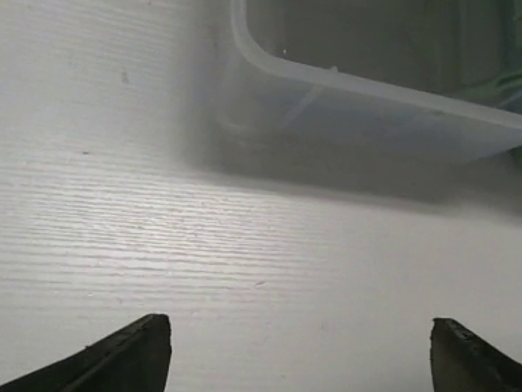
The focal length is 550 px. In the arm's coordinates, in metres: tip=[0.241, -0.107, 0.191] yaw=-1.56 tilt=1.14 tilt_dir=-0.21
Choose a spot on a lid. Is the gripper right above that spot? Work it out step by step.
Lid: at (398, 67)
Where the gripper would land: (175, 354)
Offset right in the image ~ 0.144 m
Offset up in the image ~ 0.208 m
Image right, in the arm's axes = (cos(yaw), sin(yaw)) = (cos(-1.56), sin(-1.56)) = (0.011, -1.000)
Image up, in the arm's axes = (-sin(yaw), cos(yaw)) = (1.000, 0.011)
Move = offset right * image right + offset up * image up = 0.144 * (0.011, -1.000) + 0.208 * (1.000, 0.011) = (0.210, -0.142) m
New position = tip + move = (0.241, -0.107) + (0.210, -0.142) = (0.451, -0.249) m
Length of the move = sqrt(0.210**2 + (-0.142)**2) = 0.254 m
Lined up (within 0.02 m)? 0.254 >= 0.02, so no
